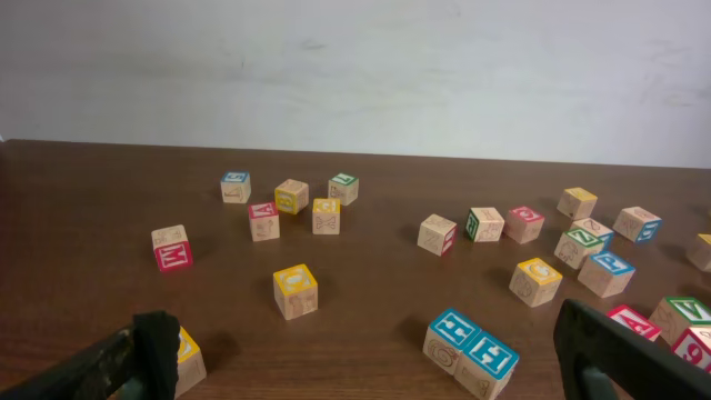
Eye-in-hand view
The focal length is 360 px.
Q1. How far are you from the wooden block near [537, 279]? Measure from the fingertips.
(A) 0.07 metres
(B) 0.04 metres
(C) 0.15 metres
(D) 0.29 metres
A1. (D) 0.29 metres

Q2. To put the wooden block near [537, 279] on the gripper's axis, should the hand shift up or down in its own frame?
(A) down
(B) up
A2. (A) down

